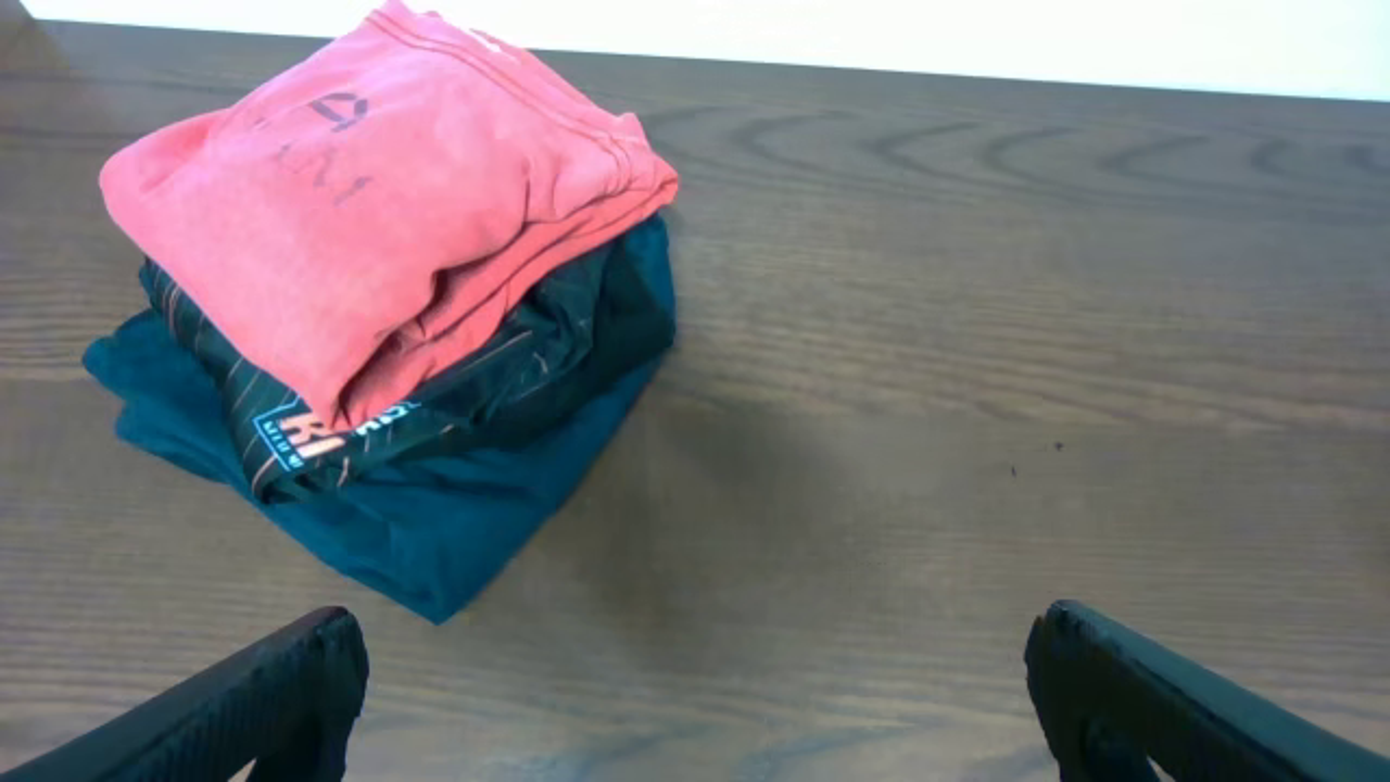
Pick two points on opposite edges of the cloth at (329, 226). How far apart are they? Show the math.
True size ≈ 20.4 cm
Opposite edges: (209, 318), (542, 63)
Size in the image = √((542 - 209)² + (318 - 63)²) = 419 px
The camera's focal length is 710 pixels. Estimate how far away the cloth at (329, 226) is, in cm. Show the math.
Distance from the camera = focal length · true size / size in the image = 710 · 20.4 / 419 = 34.6 cm
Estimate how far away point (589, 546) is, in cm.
39.5
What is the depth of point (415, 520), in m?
0.334
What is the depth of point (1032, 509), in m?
0.421
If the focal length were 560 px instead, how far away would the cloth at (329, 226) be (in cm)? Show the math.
Distance from the camera = focal length · true size / size in the image = 560 · 20.4 / 419 = 27.3 cm
